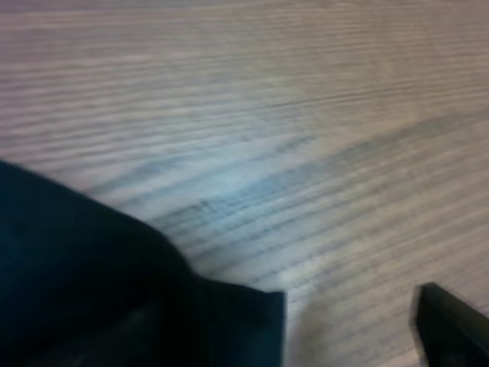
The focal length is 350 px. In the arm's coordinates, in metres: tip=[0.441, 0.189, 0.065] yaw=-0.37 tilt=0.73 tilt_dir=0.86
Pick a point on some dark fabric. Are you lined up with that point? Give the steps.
Dark fabric: pixel (80, 293)
Spot straight below the gripper: (250, 284)
Offset right in the picture ≈ -0.069 m
Offset up in the picture ≈ -0.003 m
Picture right, in the arm's axes = (cos(yaw), sin(yaw)) = (cos(-0.37), sin(-0.37)) = (0.932, -0.362)
Picture up, in the arm's axes = (-sin(yaw), cos(yaw)) = (0.362, 0.932)
Move = offset right × picture right + offset up × picture up = -0.069 × (0.932, -0.362) + (-0.003) × (0.362, 0.932) = (-0.065, 0.022) m
Target = tip + move = (0.441, 0.189) + (-0.065, 0.022) = (0.376, 0.211) m
Distance to move = √((-0.065)² + 0.022²) = 0.069 m
Lined up (within 0.02 m)? 0.069 ≥ 0.02, so no
